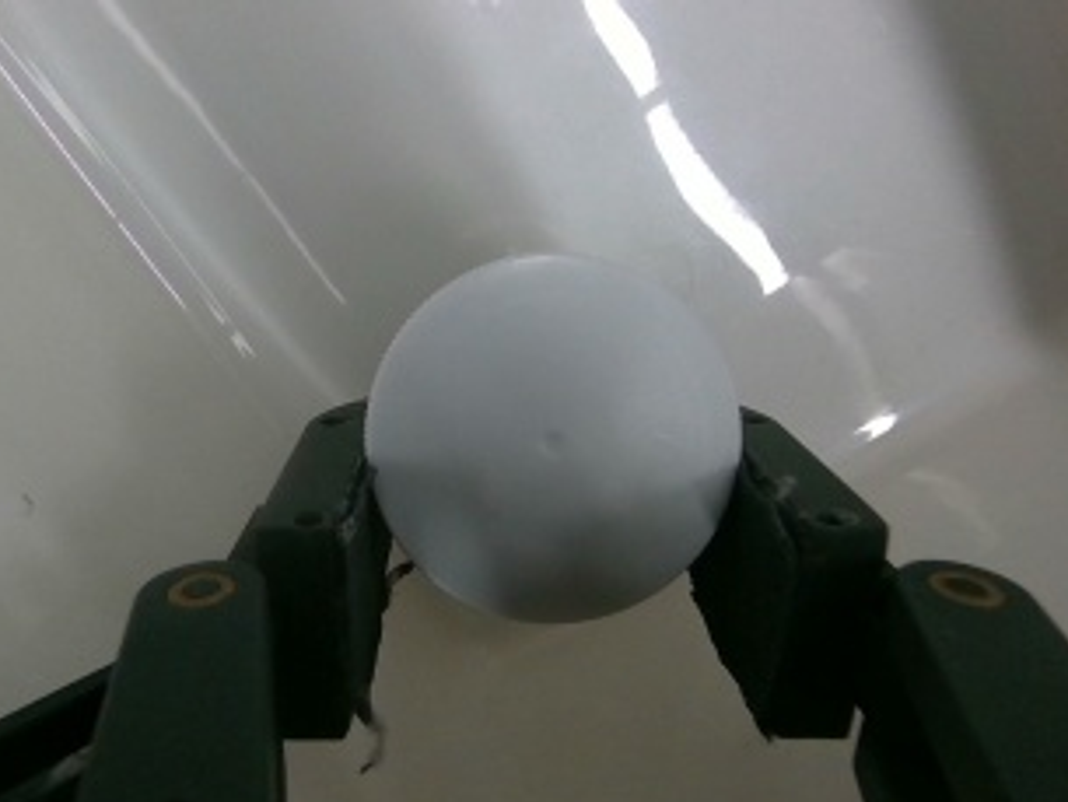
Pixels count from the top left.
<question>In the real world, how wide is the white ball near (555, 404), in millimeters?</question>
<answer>Around 42 mm across.</answer>
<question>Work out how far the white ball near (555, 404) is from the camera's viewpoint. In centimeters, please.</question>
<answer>Its depth is about 8.2 cm.</answer>
